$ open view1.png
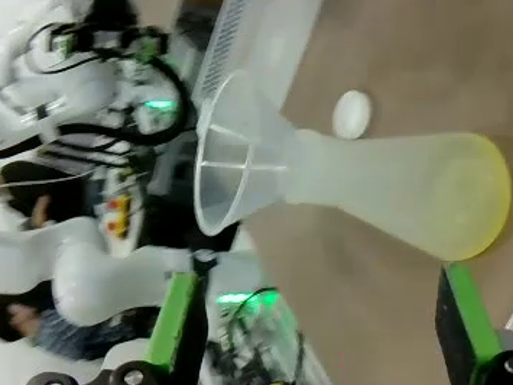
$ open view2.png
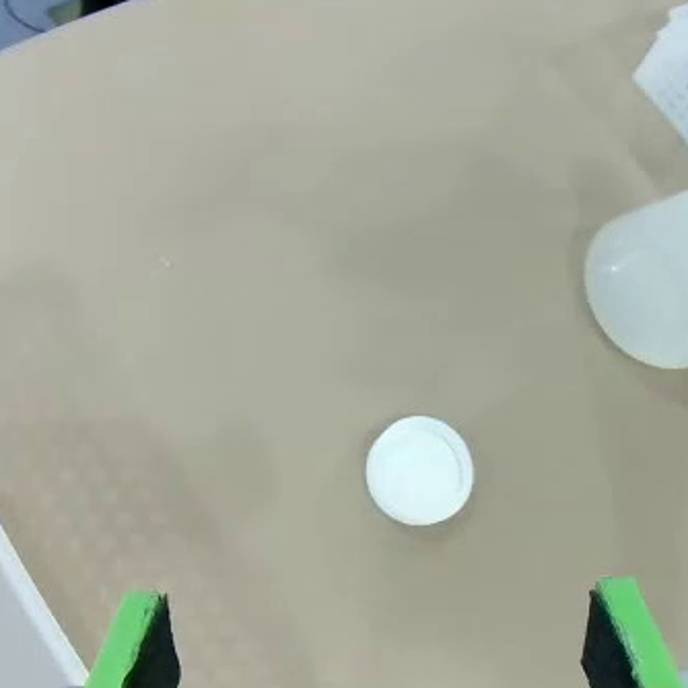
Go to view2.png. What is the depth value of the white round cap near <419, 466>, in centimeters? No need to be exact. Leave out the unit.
36
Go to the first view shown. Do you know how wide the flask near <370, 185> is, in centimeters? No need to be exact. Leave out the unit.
7
